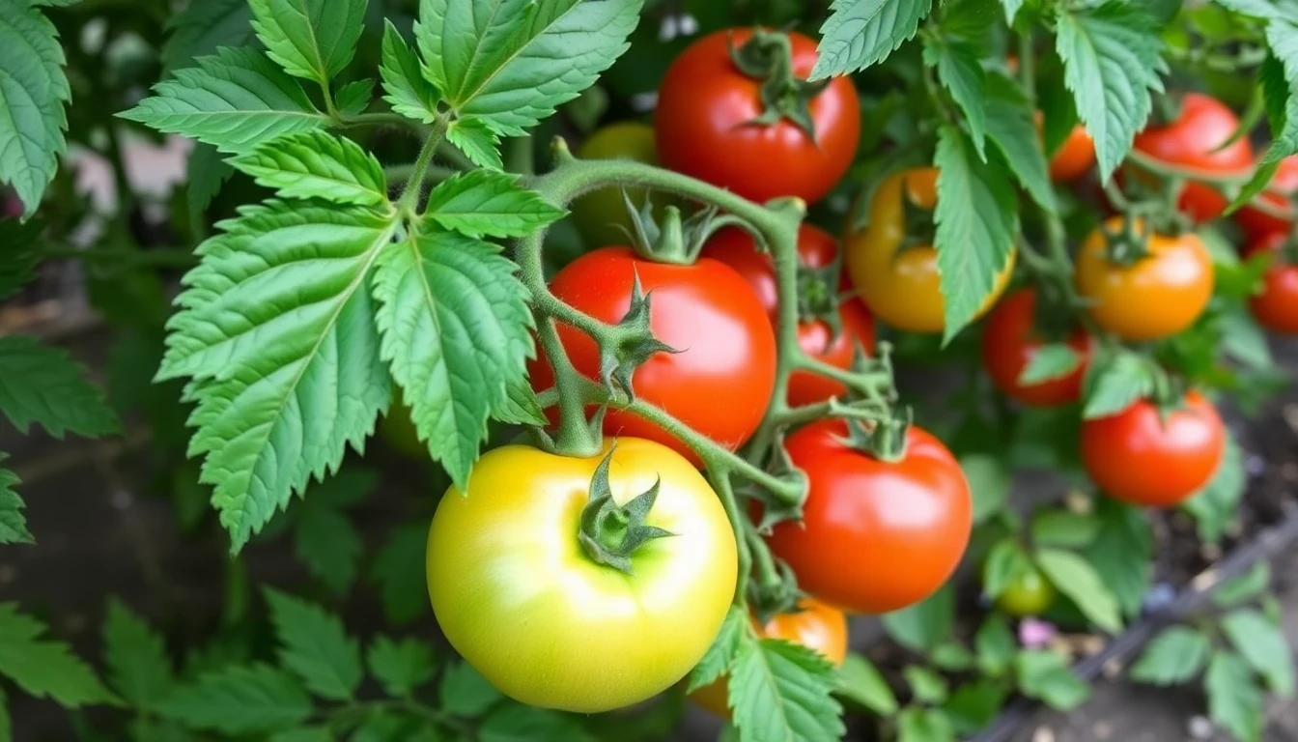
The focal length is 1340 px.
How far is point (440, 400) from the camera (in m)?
0.319
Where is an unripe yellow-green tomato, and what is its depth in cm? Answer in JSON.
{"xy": [609, 202], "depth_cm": 47.7}
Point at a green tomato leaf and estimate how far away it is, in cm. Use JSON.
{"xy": [280, 353], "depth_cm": 32.6}
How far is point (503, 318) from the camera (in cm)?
32.6
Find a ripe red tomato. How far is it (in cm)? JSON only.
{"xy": [684, 325], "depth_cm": 37.9}
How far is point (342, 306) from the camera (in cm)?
33.4
